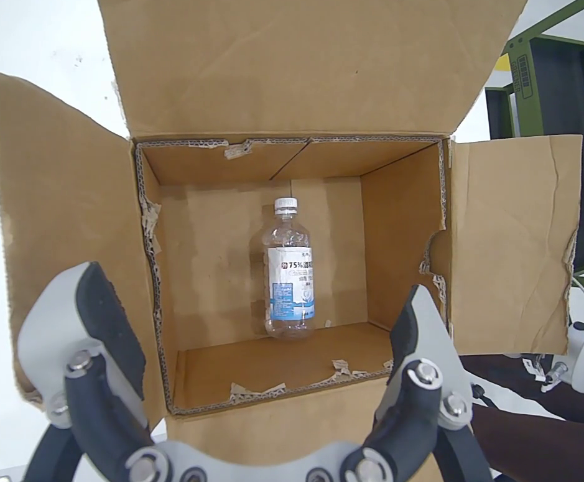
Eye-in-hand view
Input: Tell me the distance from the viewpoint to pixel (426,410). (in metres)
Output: The distance from the camera to pixel (426,410) is 0.075 m.
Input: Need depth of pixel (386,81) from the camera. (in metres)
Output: The distance between the lens and pixel (386,81) is 0.256 m.
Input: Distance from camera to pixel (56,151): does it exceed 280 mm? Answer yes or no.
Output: no
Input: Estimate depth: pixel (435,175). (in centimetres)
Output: The depth of pixel (435,175) is 33.2 cm.
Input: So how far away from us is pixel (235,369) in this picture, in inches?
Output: The estimated depth of pixel (235,369) from the camera is 12.2 in.
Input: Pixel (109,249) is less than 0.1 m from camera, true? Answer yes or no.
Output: no
